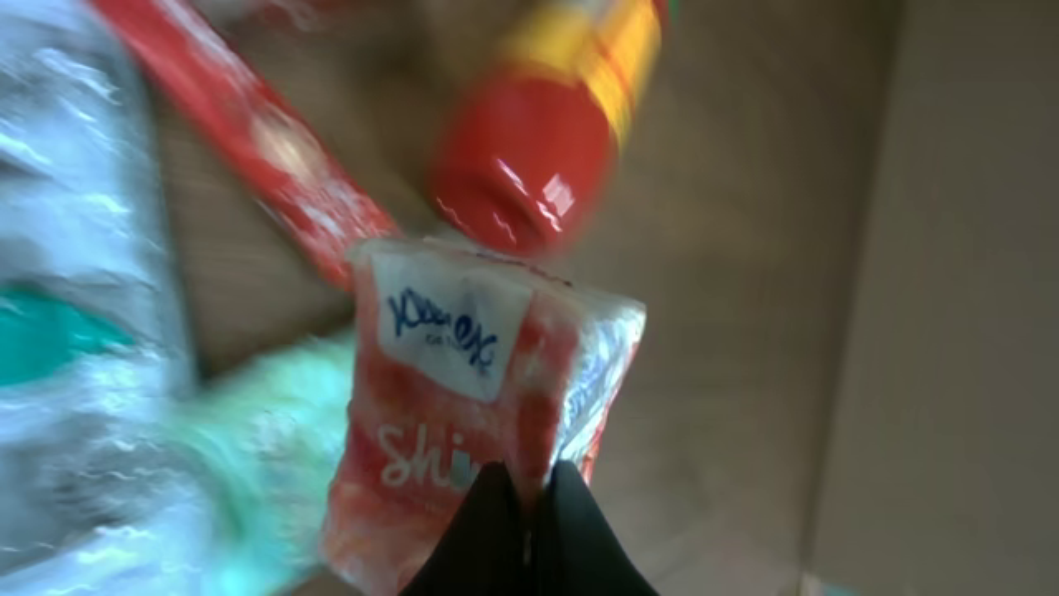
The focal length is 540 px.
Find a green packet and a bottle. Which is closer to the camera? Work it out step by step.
Green packet: at (258, 431), depth ≈ 16.1 cm
Bottle: at (531, 143), depth ≈ 18.4 cm
Compare the depths: 16.1 < 18.4
Answer: green packet
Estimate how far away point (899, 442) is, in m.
0.632
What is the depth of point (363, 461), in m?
0.110
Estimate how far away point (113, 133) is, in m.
0.136
